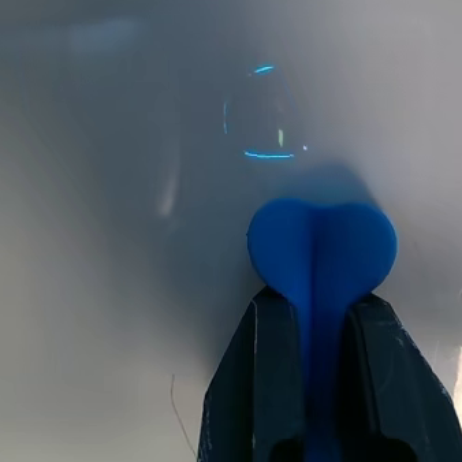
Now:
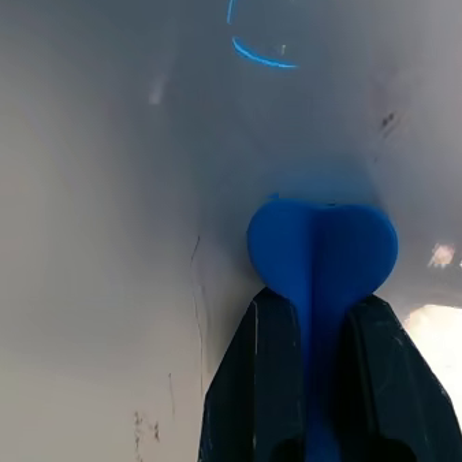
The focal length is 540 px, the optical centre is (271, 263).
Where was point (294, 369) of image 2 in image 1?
on the gripper
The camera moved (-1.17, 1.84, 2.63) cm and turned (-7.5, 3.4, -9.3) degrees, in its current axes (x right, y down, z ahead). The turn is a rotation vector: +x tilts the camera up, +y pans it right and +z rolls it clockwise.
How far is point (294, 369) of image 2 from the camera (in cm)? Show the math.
In image 1: it moves with the camera, so can't triangulate
Depth by eye: about 8.8 cm
